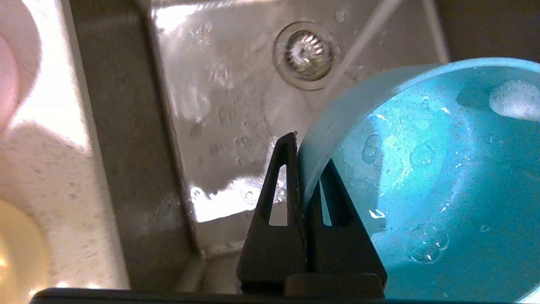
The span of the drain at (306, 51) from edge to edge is ten centimetres.
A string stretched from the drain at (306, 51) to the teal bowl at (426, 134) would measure thirty-four centimetres.
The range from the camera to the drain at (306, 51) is forty-five centimetres.
